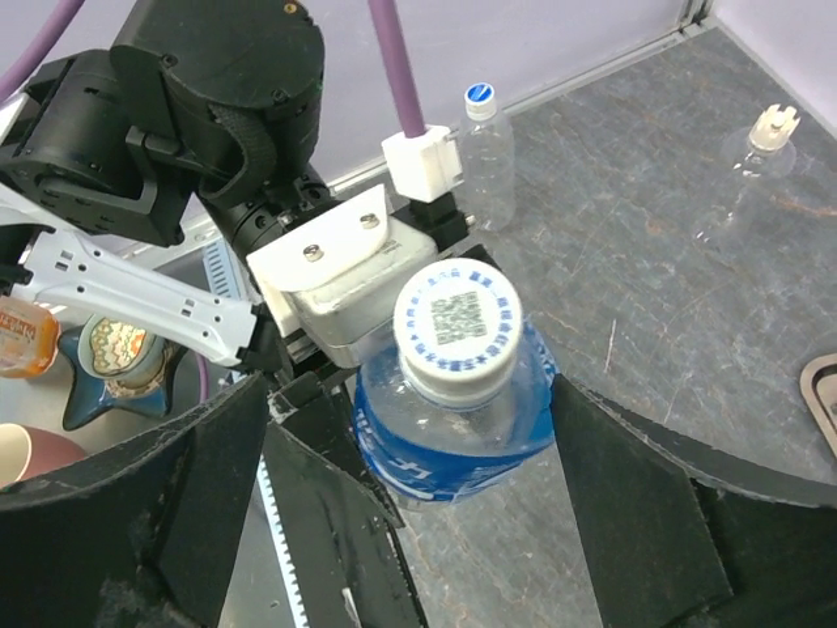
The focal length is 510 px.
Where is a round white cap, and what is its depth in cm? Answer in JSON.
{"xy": [458, 317], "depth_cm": 11.4}
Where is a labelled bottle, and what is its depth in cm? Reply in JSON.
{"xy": [30, 330], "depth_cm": 68.5}
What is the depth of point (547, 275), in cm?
65.2
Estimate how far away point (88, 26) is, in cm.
52.5
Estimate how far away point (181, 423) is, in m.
0.105
